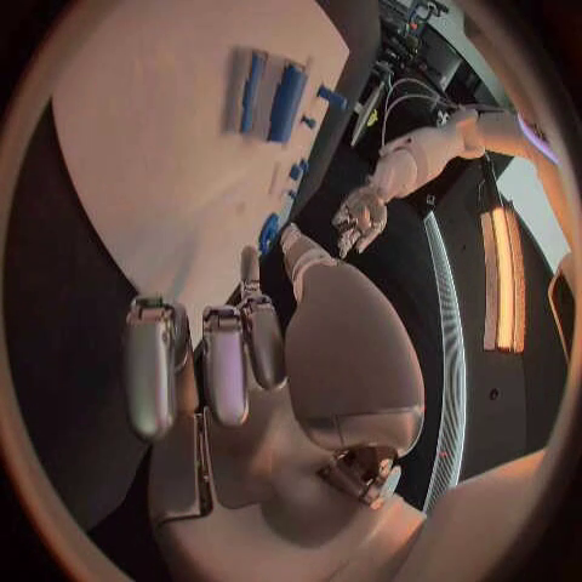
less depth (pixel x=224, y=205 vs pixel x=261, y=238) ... pixel x=224, y=205
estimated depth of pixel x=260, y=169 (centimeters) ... 18
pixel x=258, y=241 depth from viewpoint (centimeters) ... 34
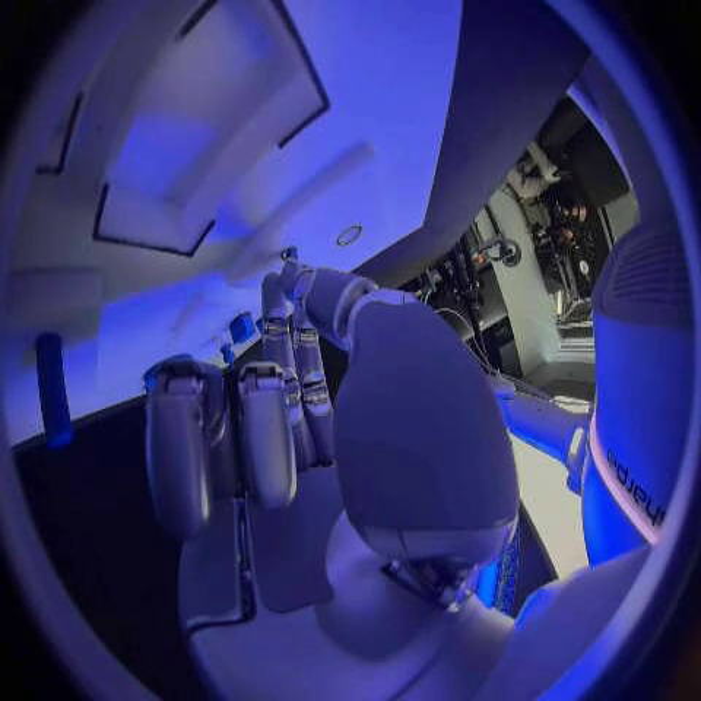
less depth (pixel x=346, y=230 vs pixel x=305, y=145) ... pixel x=305, y=145
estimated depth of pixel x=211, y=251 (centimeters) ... 9
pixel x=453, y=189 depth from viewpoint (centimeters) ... 17
